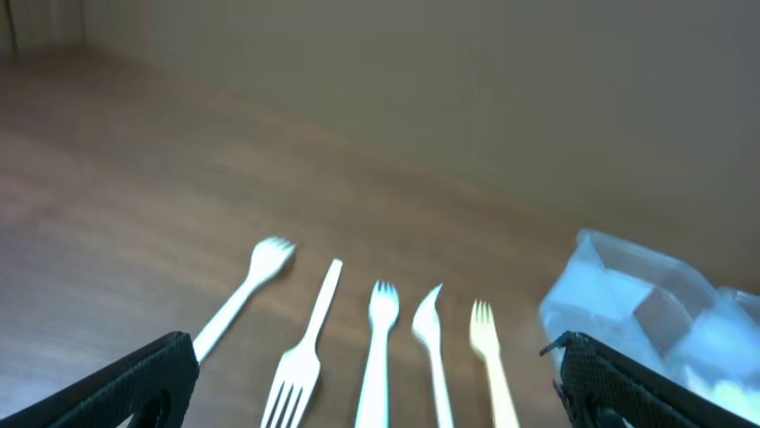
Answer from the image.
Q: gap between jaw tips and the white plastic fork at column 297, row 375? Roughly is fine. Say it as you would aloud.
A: eight inches
